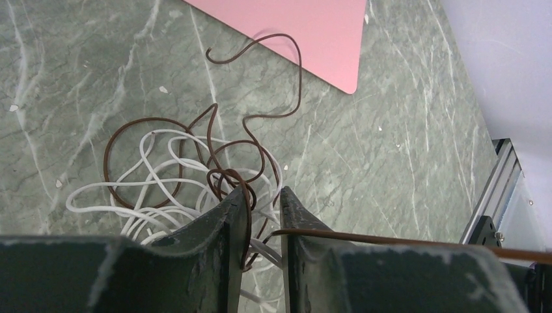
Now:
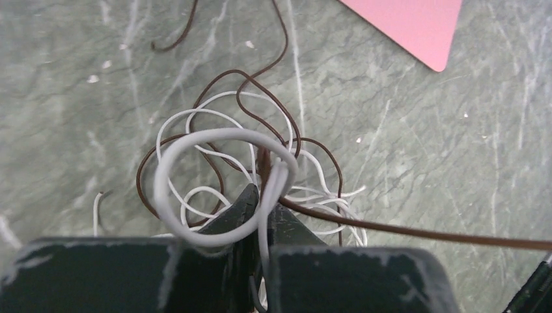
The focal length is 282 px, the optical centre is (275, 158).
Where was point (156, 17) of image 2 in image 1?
[52, 72]
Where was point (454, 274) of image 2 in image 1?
hidden
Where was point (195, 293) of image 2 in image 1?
on the gripper
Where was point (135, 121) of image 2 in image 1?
[39, 187]
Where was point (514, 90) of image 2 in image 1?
[416, 102]
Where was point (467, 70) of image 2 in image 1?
[376, 89]
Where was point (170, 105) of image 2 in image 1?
[80, 163]
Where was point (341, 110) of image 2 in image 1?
[265, 141]
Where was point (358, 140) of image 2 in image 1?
[285, 167]
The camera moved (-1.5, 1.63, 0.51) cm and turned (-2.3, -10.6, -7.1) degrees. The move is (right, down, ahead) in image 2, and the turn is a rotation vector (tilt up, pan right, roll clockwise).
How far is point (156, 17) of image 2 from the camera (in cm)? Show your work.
Same point in image 1: (52, 72)
Lens distortion: small
Without the rotation = (52, 72) rotated by (2.3, 10.6, 7.1) degrees = (135, 49)
Parallax in y = 49 - 17 = 32 px
Pixels from centre = 49 - 158 = -109 px
Depth = (focal length * move down - pixels from centre * move ahead) / parallax = (282 * 1.63 - (-109) * 0.51) / 32 = (459.66 - (-55.59)) / 32 = 515.25 / 32 = 16.1 cm
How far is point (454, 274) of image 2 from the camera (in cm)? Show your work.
Same point in image 1: hidden, so can't triangulate
Depth ≈ 26.7 cm
